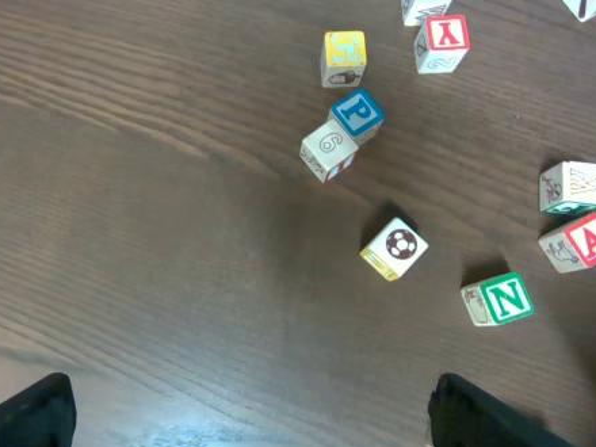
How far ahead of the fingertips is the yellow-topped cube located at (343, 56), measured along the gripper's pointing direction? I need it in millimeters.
About 293 mm, forward only.
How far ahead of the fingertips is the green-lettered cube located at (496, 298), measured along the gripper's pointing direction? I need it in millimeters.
About 177 mm, forward only.
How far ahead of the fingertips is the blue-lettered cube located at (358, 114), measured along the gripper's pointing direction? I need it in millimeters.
About 262 mm, forward only.
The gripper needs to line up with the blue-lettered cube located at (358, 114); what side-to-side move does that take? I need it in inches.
3.2 in right, more or less.
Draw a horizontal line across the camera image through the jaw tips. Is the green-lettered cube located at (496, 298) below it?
Nope.
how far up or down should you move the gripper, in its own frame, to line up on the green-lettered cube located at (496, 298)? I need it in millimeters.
It's 89 mm down in the gripper's frame.
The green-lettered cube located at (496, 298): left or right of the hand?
For the green-lettered cube located at (496, 298), it's right.
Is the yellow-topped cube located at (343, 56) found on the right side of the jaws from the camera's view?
Yep
